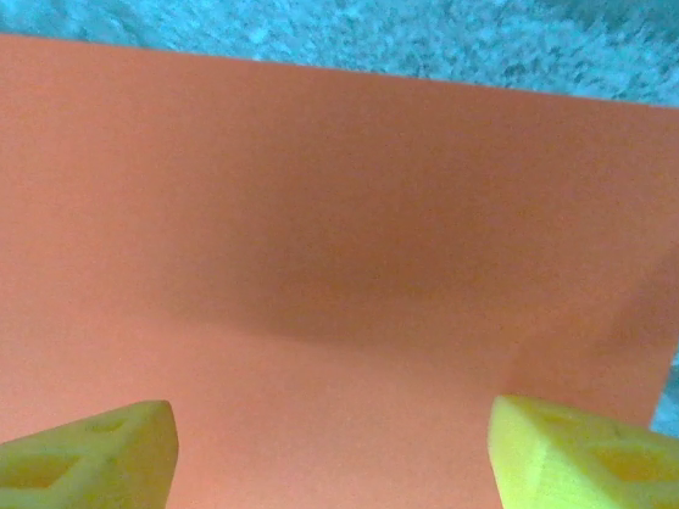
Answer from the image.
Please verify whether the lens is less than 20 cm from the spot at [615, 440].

Yep

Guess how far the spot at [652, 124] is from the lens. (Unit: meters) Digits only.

0.081

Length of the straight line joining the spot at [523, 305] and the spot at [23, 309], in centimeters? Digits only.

13.3

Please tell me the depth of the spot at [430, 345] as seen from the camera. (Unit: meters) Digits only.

0.102

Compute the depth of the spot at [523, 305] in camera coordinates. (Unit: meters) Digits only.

0.095

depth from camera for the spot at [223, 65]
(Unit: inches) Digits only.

3.9

